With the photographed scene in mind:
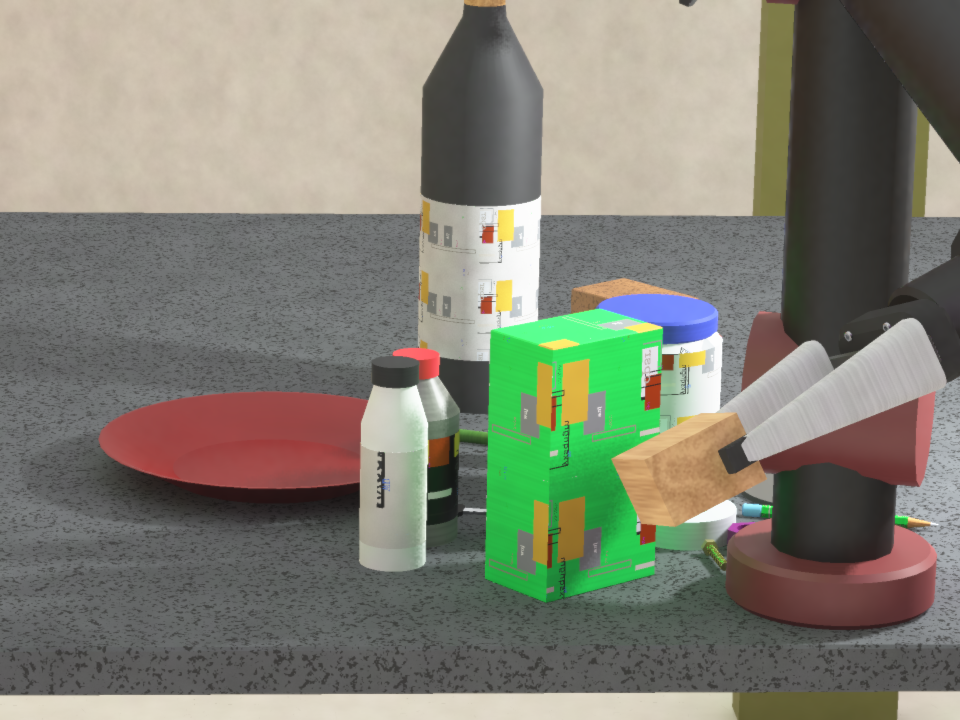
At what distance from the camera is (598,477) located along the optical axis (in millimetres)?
2196

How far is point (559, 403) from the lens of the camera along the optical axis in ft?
7.09

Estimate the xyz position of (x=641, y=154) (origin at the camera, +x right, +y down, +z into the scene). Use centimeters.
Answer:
(27.0, -34.4, 595.8)

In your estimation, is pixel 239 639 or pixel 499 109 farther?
pixel 499 109

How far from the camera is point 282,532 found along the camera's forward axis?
7.599ft

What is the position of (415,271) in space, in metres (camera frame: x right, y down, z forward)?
(-0.055, -0.075, 3.022)

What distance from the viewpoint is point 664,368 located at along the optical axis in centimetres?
233.8

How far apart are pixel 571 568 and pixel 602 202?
3.83 m

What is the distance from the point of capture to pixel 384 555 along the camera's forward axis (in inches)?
88.22

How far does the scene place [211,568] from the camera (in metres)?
2.24

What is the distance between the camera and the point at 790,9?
384.2 centimetres

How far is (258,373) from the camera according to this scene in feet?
8.84

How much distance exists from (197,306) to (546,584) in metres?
0.78

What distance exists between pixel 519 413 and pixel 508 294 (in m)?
0.41

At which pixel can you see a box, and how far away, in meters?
(565, 451), 2.172 meters

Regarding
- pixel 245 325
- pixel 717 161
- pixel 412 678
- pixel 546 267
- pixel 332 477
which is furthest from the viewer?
pixel 717 161

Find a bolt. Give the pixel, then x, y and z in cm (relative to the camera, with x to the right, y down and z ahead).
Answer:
(714, 553), at (15.0, 12.3, 227.0)

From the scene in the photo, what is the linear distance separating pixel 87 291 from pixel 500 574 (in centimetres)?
81.0

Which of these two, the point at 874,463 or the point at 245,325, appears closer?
the point at 874,463
